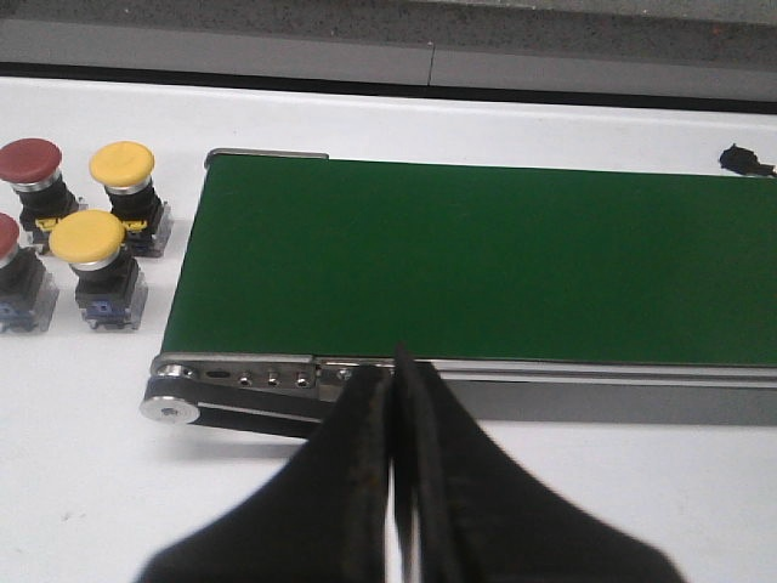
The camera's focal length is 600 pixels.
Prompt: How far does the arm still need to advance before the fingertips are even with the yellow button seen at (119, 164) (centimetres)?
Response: roughly 27.9 centimetres

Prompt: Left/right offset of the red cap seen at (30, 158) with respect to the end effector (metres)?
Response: left 0.217 metres

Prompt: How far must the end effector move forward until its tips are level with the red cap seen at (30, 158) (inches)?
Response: roughly 10.9 inches

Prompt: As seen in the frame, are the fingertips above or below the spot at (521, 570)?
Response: above

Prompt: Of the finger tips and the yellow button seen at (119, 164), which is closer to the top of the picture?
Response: the yellow button seen at (119, 164)

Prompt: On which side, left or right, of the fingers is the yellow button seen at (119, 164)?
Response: left

